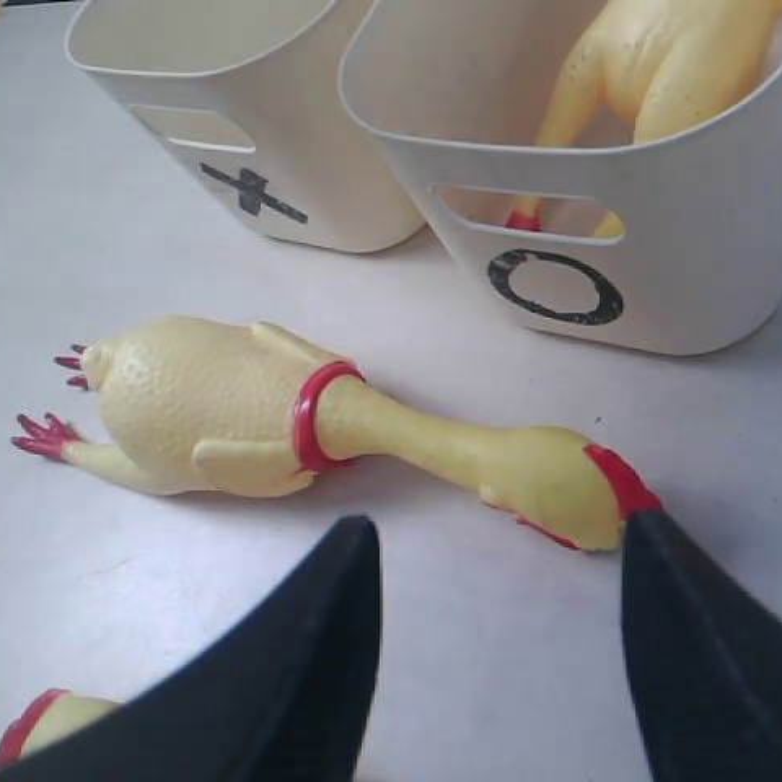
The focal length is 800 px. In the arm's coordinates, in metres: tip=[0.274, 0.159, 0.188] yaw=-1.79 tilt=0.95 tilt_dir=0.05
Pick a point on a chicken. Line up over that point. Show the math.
Chicken: at (245, 411)
Spot straight below the gripper: (686, 734)
Gap right in the picture ≈ -0.174 m
Gap up in the picture ≈ 0.130 m
Picture right, in the arm's axes = (cos(yaw), sin(yaw)) = (cos(-1.79), sin(-1.79)) = (-0.217, -0.976)
Picture up, in the arm's axes = (-sin(yaw), cos(yaw)) = (0.976, -0.217)
Move = gap right · picture right + gap up · picture up = -0.174 · (-0.217, -0.976) + 0.130 · (0.976, -0.217) = (0.165, 0.142) m
Goal = tip + move = (0.274, 0.159) + (0.165, 0.142) = (0.439, 0.301) m
Length of the move = √(0.165² + 0.142²) = 0.218 m
Already lined up (within 0.02 m)? 0.218 ≥ 0.02, so no
